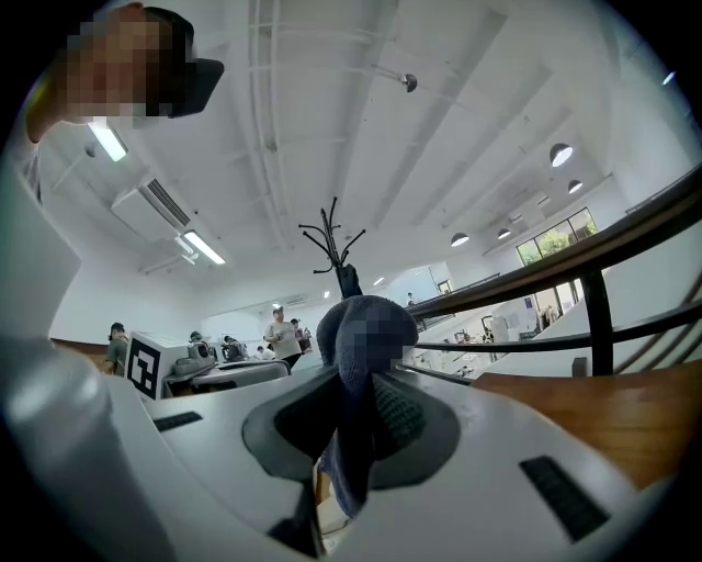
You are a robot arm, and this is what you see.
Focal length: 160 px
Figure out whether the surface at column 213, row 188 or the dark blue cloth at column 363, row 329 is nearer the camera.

The dark blue cloth at column 363, row 329 is closer to the camera.

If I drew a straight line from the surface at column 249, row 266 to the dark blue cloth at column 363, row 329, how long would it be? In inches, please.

Roughly 240.0 in in a straight line.

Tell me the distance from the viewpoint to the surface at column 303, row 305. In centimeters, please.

I'd say 572.3 cm.

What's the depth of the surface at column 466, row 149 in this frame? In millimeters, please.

Roughly 3083 mm from the viewpoint.

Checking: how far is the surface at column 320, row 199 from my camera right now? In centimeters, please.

Roughly 404.4 cm.

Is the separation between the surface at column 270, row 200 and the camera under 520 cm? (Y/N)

Y.

